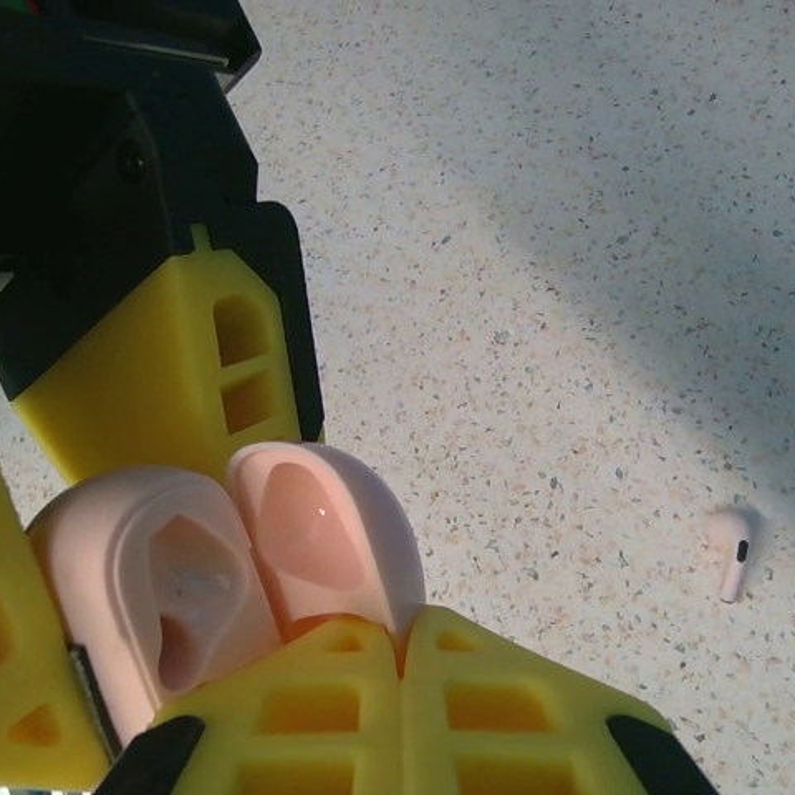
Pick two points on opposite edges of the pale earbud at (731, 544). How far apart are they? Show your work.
True size: about 3.3 cm
Endpoints: (731, 510), (731, 602)
Size in the image = 602 - 510 = 92 px
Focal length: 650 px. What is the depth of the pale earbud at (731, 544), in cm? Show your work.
Distance = focal length * true size / size in the image = 650 * 3.3 / 92 = 23.3 cm
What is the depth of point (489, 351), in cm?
30.2
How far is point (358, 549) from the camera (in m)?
0.080
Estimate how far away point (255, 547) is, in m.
0.087
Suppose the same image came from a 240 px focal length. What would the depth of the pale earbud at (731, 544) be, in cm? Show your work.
Distance = focal length * true size / size in the image = 240 * 3.3 / 92 = 8.6 cm
